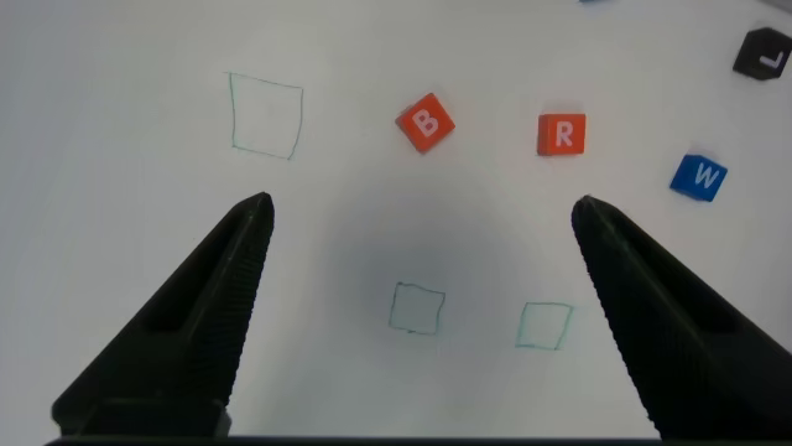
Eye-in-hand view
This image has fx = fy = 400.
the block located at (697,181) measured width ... 0.033 m
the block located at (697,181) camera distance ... 0.312 m
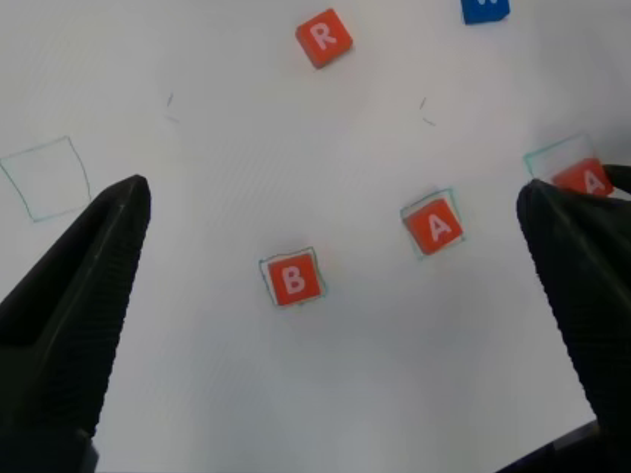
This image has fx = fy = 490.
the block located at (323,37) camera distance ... 0.341 m
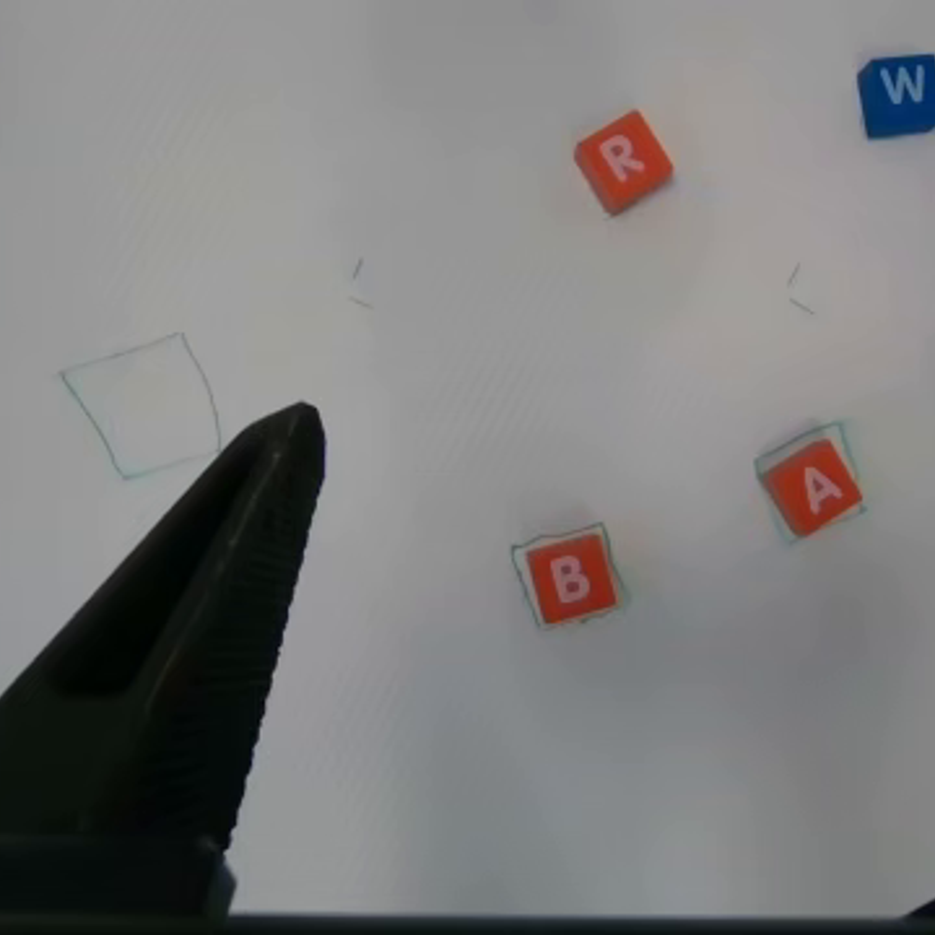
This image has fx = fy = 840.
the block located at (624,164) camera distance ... 0.336 m
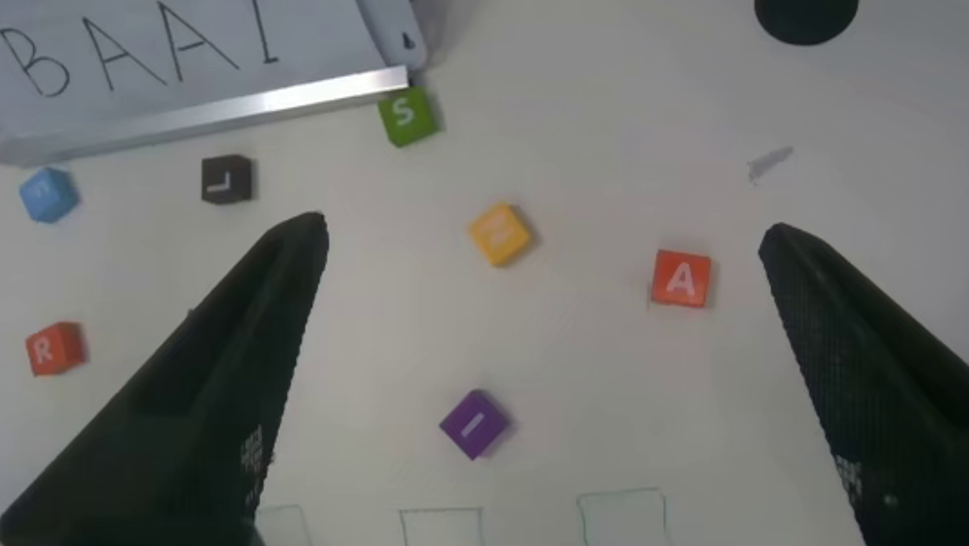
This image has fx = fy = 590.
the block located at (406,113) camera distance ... 0.381 m
